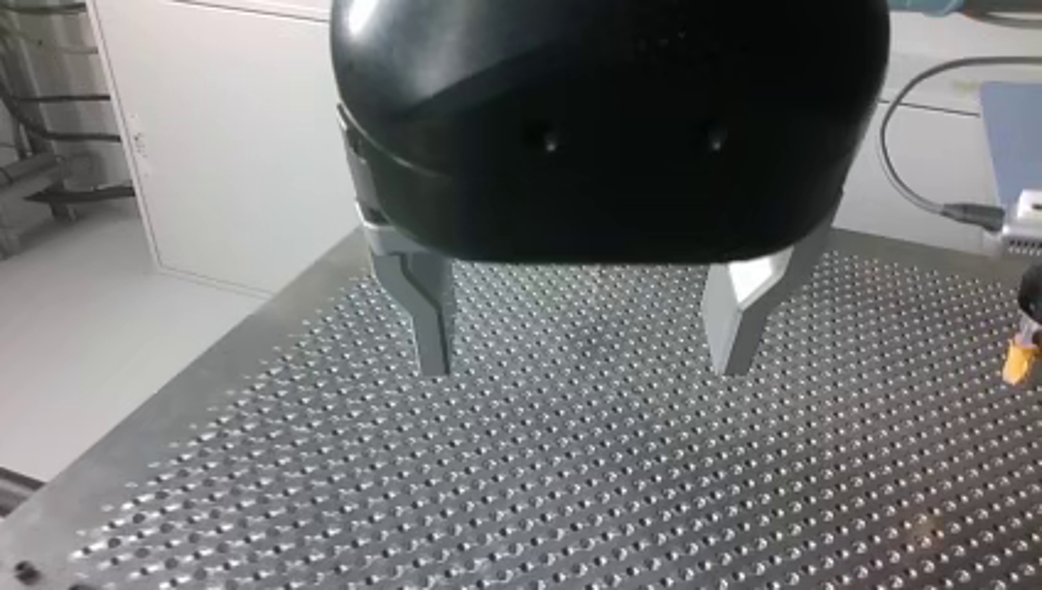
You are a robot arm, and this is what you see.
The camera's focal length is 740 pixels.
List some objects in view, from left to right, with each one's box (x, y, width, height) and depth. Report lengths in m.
white cabinet: [93, 0, 263, 293]; 1.705 m
white cabinet: [836, 106, 157, 147]; 1.171 m

